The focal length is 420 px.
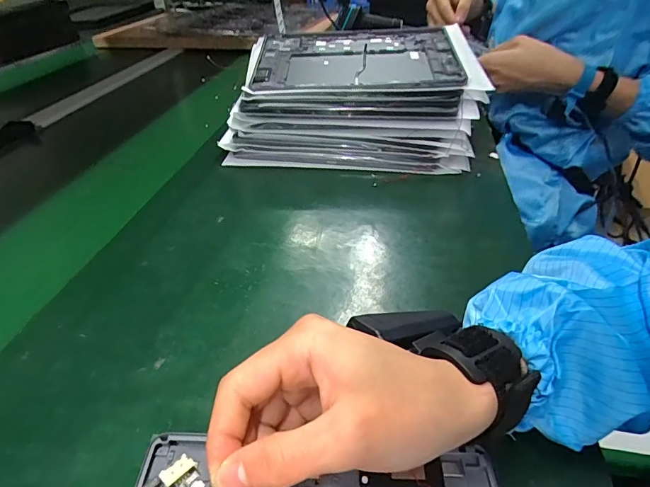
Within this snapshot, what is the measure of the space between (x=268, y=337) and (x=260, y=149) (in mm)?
290

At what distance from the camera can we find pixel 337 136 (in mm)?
508

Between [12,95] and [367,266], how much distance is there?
109.7 cm

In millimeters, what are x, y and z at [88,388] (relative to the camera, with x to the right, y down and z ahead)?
(-154, 94, 274)

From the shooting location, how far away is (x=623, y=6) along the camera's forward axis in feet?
1.81

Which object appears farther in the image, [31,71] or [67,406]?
[31,71]

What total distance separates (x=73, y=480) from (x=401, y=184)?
39.5cm

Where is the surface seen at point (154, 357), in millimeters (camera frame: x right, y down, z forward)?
(-119, 79, 294)

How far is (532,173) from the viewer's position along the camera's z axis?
0.71 metres

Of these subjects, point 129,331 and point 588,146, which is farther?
point 588,146

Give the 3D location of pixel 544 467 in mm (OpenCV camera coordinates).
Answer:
(125, 127, 239)

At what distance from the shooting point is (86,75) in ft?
3.72

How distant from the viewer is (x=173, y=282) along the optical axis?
1.164ft

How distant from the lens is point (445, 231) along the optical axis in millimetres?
415

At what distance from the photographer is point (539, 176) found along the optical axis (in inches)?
28.03

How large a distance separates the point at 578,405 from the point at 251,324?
0.700 feet

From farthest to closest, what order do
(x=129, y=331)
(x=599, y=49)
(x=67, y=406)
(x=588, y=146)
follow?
(x=588, y=146), (x=599, y=49), (x=129, y=331), (x=67, y=406)

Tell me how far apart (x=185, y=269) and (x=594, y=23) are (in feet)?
2.04

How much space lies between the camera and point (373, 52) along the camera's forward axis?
0.55 m

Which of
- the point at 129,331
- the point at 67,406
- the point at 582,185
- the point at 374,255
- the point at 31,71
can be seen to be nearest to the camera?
the point at 67,406

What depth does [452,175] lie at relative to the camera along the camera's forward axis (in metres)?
0.50

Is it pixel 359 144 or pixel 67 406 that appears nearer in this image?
pixel 67 406

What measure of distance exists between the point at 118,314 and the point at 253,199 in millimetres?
196
